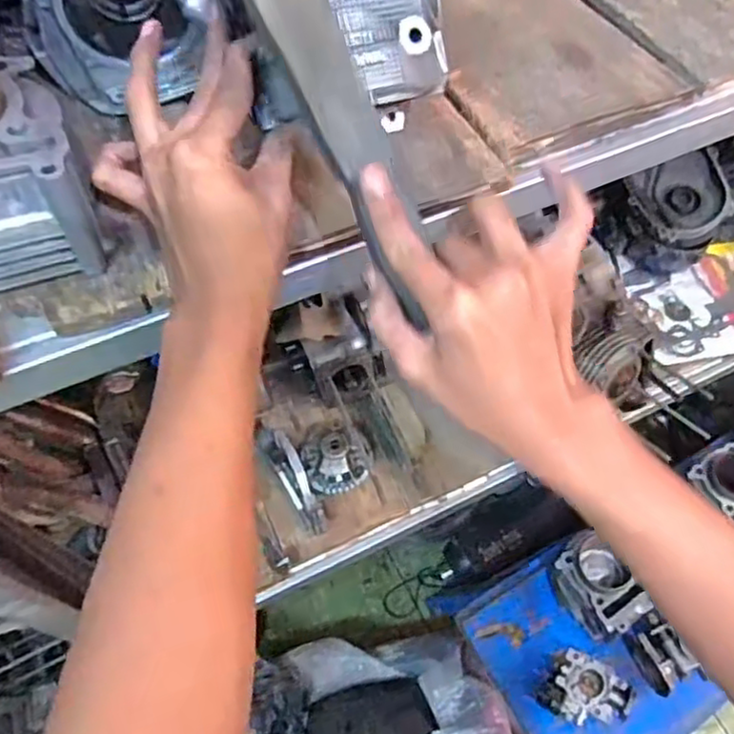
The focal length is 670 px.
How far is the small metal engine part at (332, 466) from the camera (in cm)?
95.6
